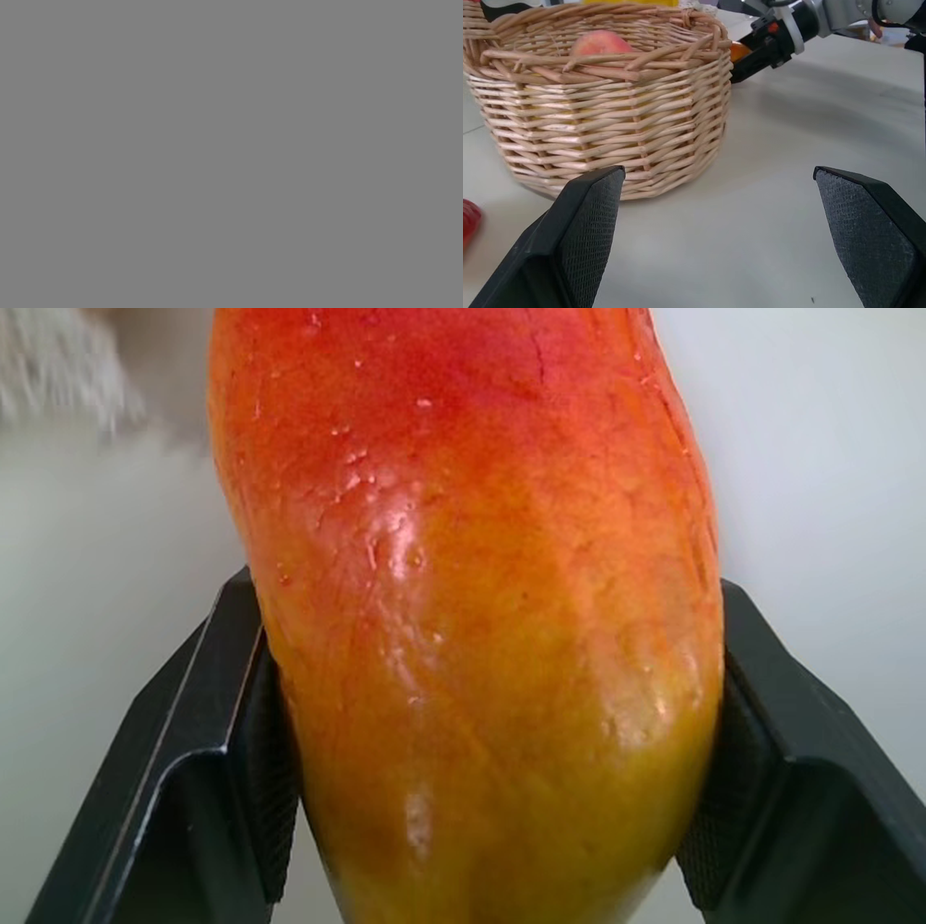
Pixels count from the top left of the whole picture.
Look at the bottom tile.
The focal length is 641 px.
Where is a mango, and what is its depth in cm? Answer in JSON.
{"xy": [472, 517], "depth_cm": 5.5}
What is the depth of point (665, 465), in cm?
6.1
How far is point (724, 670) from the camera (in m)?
0.065
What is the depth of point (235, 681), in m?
0.062
